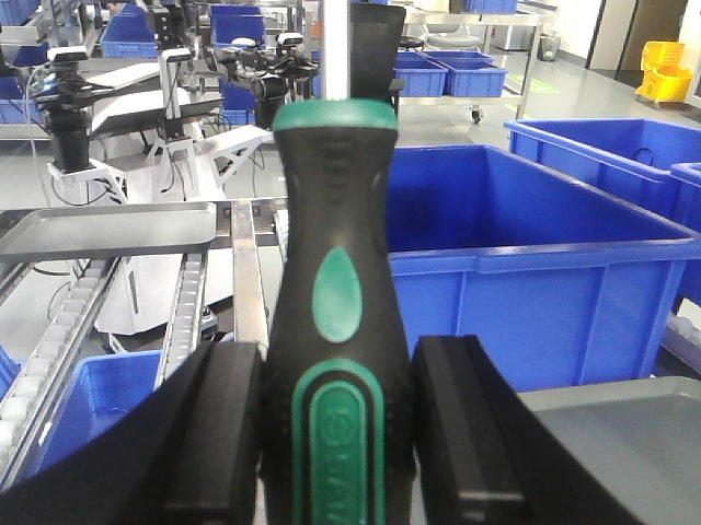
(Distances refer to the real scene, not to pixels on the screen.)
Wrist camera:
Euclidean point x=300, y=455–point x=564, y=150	39 inches
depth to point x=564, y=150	38 inches
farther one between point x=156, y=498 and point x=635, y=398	Point x=635, y=398
